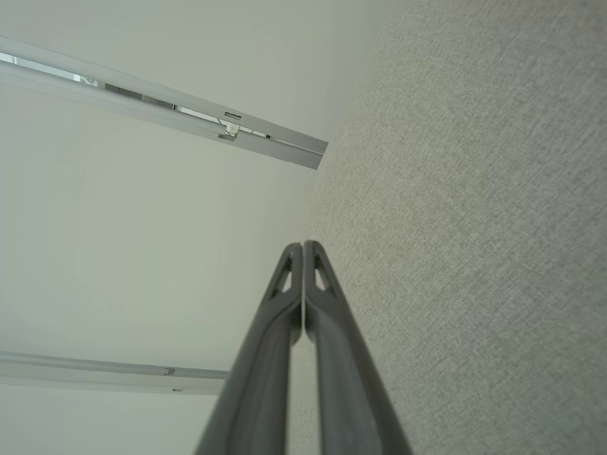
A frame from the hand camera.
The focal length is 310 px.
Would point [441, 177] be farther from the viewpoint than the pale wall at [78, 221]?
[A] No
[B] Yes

[A]

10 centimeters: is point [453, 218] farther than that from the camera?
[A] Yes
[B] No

[A]

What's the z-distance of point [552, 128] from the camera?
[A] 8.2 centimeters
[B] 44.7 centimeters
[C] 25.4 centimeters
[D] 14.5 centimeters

[D]

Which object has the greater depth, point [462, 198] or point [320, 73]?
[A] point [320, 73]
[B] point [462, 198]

[A]

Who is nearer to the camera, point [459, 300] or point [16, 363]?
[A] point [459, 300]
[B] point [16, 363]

[A]

